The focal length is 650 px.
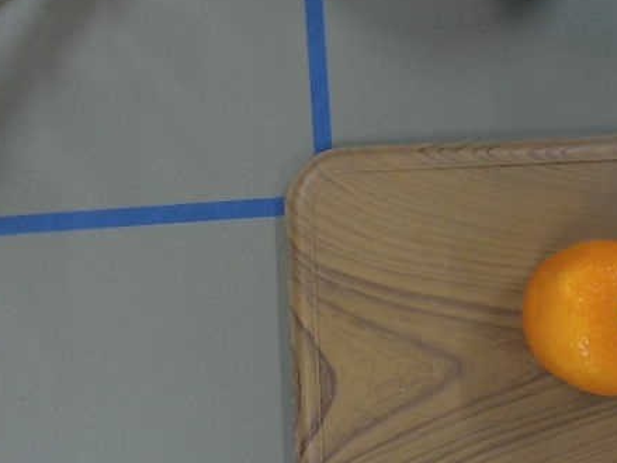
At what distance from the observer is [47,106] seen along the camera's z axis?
14.02 inches

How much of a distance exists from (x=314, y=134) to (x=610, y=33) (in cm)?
17.2

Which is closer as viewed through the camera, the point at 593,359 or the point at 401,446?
the point at 593,359

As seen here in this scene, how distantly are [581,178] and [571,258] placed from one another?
0.189 feet

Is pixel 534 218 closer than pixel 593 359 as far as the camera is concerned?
No

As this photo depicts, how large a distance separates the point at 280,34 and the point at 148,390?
20.4 centimetres

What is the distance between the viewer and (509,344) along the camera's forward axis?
13.30 inches

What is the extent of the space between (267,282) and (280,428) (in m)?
0.08

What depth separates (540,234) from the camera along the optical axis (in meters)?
0.34

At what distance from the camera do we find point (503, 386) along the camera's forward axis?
337 mm

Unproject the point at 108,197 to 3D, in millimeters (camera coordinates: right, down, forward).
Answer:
(-107, -18, 354)

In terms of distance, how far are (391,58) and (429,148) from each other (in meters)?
0.06

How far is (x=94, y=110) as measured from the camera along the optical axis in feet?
1.17

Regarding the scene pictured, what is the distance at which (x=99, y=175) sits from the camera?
35.4cm

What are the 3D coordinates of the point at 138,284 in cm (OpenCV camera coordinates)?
(-9.1, 2.8, 35.2)

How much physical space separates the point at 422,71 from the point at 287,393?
0.19 m

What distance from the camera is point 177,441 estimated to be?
348mm

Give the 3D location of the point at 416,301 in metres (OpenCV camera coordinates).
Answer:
(0.056, 0.036, 0.339)

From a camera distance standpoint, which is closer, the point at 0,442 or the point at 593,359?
the point at 593,359

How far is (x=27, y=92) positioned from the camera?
356 millimetres

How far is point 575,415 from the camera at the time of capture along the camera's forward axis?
0.34m
